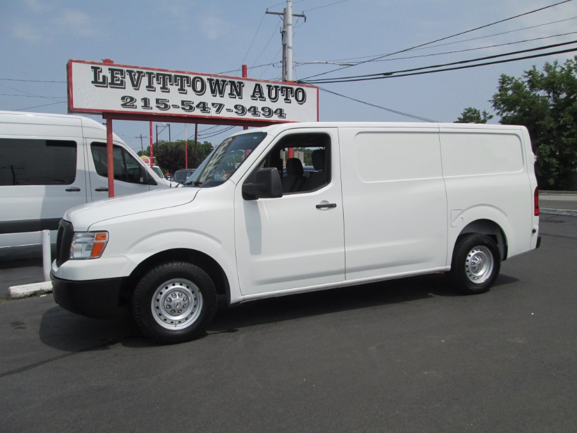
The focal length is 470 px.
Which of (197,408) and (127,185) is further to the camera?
(127,185)

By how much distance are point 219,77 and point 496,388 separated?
7.67m

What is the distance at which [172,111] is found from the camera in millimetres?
8922

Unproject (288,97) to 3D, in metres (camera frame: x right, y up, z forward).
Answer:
(0.01, 2.54, 10.09)

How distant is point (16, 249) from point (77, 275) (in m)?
5.05

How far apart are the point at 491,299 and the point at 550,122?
116 feet

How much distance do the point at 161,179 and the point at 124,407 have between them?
22.6ft

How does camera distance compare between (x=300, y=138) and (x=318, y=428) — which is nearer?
(x=318, y=428)

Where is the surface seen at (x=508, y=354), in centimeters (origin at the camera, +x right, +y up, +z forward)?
(188, -118, 405)

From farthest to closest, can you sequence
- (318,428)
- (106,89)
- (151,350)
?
(106,89) → (151,350) → (318,428)

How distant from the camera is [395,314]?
5242 mm

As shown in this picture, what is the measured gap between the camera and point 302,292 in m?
4.92

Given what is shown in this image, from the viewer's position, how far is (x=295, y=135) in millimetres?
4988

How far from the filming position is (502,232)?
20.0 feet

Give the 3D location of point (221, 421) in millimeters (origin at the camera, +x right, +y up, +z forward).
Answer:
(-437, -1334, 3092)

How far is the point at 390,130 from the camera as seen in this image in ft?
17.6

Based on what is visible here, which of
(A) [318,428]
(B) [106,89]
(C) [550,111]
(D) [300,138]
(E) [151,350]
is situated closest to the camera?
(A) [318,428]

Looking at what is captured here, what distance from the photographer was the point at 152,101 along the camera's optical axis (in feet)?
28.6

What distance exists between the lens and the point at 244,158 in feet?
15.9

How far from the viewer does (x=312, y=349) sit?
424 centimetres

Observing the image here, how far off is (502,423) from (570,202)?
22.4 metres

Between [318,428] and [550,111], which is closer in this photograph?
[318,428]

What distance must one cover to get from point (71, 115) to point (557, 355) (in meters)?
8.46
